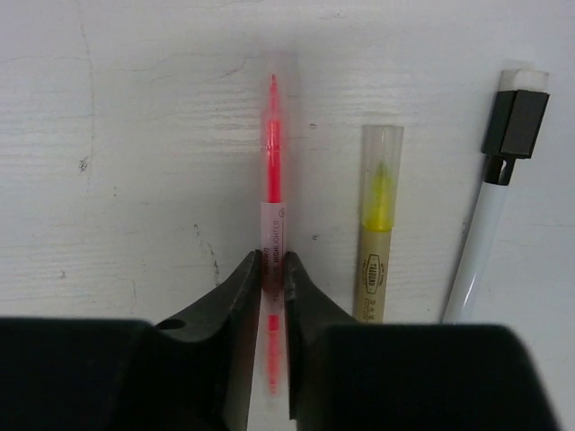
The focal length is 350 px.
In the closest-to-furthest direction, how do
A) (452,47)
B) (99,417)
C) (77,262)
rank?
(99,417)
(452,47)
(77,262)

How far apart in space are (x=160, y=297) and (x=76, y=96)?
8.8 centimetres

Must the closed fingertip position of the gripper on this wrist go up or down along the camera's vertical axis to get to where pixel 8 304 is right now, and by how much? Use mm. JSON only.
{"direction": "down", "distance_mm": 22}

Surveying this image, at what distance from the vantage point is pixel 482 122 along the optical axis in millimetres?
132

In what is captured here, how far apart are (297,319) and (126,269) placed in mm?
102

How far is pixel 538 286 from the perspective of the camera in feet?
0.500

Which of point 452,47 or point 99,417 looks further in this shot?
point 452,47

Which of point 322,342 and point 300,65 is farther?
point 300,65

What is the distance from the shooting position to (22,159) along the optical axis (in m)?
0.138

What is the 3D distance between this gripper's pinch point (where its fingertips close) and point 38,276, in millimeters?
104

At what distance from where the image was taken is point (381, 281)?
0.468 ft

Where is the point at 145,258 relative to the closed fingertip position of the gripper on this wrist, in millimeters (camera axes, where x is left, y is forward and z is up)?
(54, 1, 1)

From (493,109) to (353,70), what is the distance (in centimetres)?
5.4

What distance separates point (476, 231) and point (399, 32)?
0.082 meters

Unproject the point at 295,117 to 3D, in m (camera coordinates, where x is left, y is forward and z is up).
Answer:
(-0.003, 0.132, 0.039)

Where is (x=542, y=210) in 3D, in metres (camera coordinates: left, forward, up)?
(-0.104, 0.142, 0.004)

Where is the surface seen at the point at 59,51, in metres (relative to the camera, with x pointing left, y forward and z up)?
(0.083, 0.126, 0.061)

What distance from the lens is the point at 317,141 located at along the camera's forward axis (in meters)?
0.135

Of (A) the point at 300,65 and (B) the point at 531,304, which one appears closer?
(A) the point at 300,65

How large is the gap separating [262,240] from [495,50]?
111mm

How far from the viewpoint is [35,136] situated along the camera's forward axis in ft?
0.444

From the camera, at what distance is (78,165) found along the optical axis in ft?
0.455

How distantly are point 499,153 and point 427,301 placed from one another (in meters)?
0.068

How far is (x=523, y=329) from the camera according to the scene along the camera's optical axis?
159 mm

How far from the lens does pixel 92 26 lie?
0.124 metres

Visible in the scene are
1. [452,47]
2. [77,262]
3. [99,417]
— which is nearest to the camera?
[99,417]

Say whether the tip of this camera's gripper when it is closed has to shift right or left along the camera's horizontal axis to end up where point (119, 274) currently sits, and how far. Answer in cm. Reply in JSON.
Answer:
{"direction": "left", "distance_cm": 6.7}
